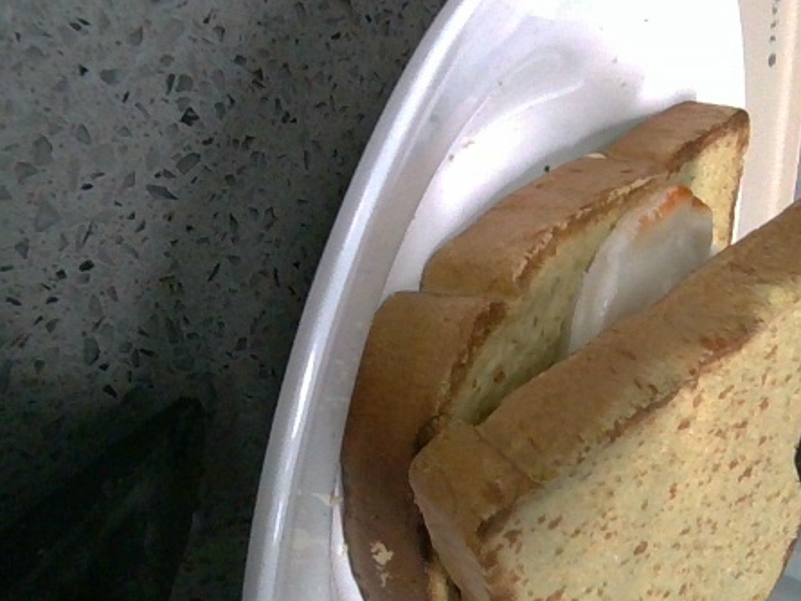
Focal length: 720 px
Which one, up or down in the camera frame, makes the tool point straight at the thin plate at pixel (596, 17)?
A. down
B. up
B

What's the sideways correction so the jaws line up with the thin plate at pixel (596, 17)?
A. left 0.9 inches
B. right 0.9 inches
B

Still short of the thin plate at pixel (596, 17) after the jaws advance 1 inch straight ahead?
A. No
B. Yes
B

